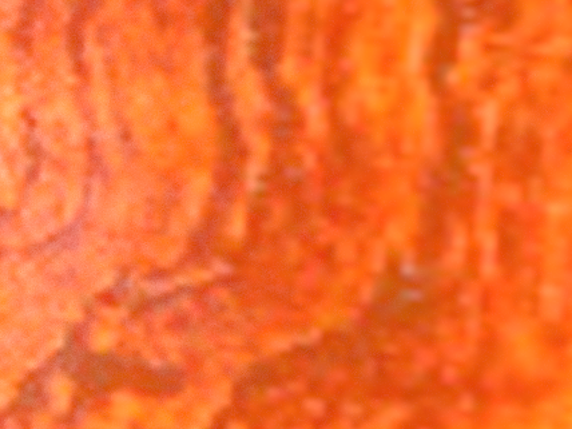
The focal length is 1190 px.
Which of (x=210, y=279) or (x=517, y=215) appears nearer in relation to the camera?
(x=517, y=215)

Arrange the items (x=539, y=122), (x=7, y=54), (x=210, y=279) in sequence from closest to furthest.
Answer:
(x=539, y=122) < (x=210, y=279) < (x=7, y=54)

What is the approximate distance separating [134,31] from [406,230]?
136mm

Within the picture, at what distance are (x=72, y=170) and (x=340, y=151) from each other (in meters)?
0.11

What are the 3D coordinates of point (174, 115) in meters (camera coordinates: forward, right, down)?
(0.48, -0.04, -0.04)

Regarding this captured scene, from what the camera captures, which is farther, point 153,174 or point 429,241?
point 153,174

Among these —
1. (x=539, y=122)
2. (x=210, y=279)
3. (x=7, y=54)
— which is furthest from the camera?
(x=7, y=54)

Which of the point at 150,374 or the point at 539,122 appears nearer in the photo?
the point at 539,122

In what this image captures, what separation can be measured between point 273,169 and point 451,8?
0.30ft

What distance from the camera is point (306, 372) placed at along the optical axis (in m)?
0.46

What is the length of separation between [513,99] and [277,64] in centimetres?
9

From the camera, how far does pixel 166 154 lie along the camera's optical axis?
0.48 metres

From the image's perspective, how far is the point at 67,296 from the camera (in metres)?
0.49

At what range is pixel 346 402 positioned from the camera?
1.48 feet

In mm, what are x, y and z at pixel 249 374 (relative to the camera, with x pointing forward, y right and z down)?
(464, -14, 62)

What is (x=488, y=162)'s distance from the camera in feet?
1.43

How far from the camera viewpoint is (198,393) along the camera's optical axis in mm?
471

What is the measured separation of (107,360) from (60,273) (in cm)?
4

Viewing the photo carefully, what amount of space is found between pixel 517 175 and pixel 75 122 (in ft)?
0.59

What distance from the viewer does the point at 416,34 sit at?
446 millimetres

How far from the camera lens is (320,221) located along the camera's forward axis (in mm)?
456

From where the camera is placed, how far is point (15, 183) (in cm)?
50

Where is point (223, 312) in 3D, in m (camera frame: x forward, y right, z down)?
(0.47, -0.02, 0.04)
